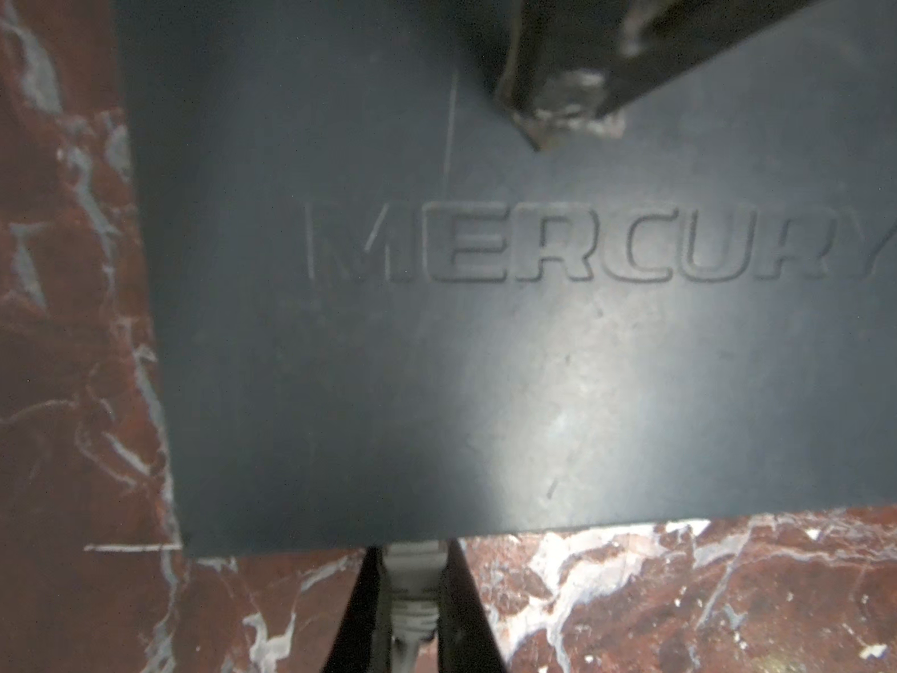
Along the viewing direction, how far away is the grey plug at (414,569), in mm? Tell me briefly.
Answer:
The range from the camera to the grey plug at (414,569) is 79 millimeters.
